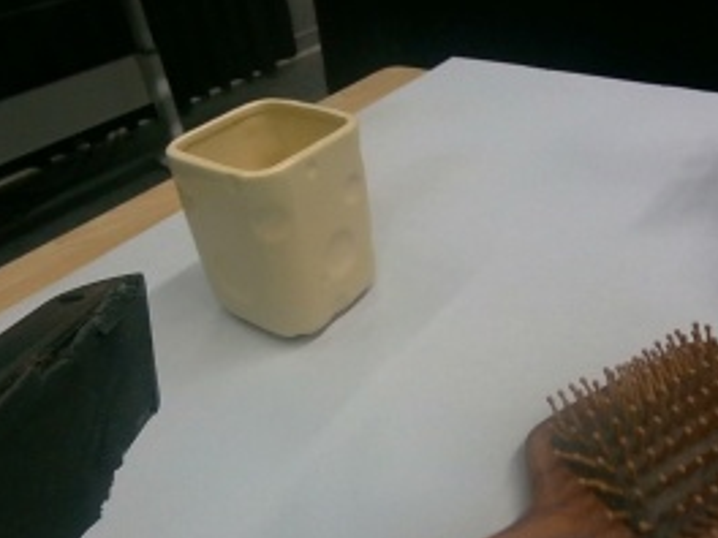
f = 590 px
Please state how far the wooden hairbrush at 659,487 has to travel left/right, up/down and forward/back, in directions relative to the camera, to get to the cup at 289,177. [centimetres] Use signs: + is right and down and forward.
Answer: (-15.0, -12.7, 6.0)
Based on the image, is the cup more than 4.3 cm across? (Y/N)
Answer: Y
